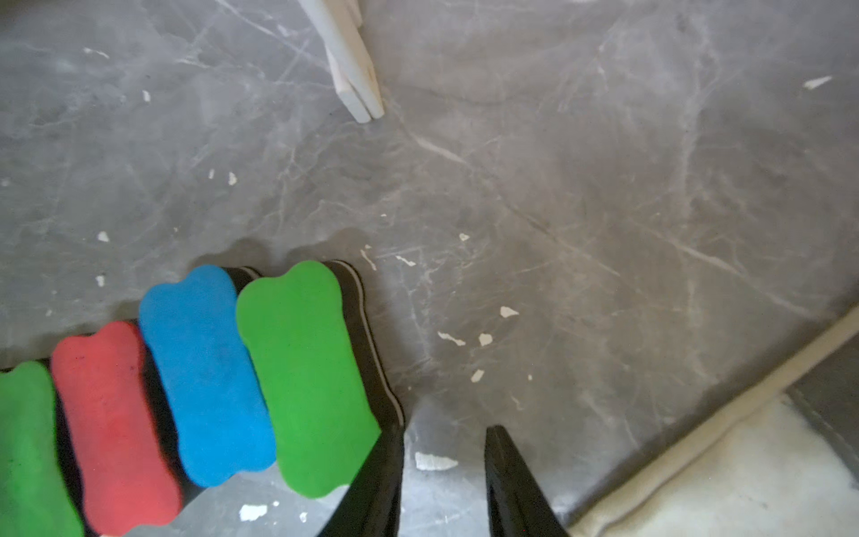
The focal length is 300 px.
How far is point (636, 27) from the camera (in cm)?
11.2
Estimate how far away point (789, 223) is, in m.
0.11
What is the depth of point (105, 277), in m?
0.13
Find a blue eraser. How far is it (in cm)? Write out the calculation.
Position in the image: (201, 356)
Endpoints: (180, 282), (238, 471)
Span in pixels = sqrt((238 - 180)^2 + (471 - 282)^2) = 198 px
True span ≈ 6.6 cm
Distance = focal length * true span / span in pixels = 300 * 6.6 / 198 = 10.0 cm
